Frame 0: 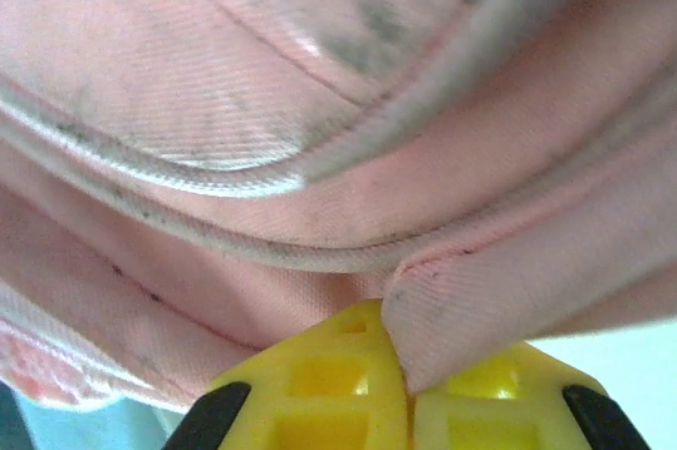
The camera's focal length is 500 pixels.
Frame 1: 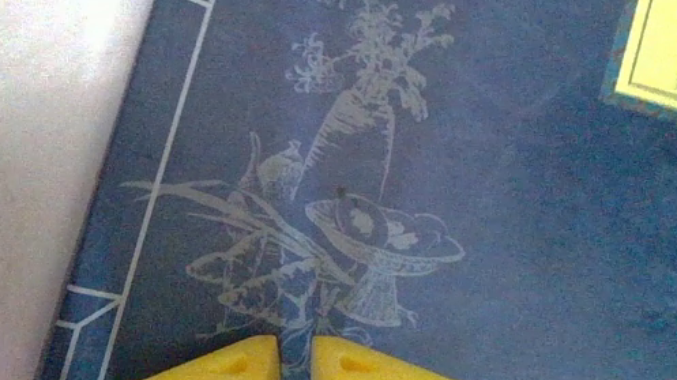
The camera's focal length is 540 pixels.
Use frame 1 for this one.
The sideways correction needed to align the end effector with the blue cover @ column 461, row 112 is 0.031 metres to the right.
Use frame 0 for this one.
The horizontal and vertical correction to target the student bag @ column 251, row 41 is 0.028 metres to the left and 0.051 metres up.
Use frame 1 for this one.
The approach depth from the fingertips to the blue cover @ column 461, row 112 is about 0.025 metres.
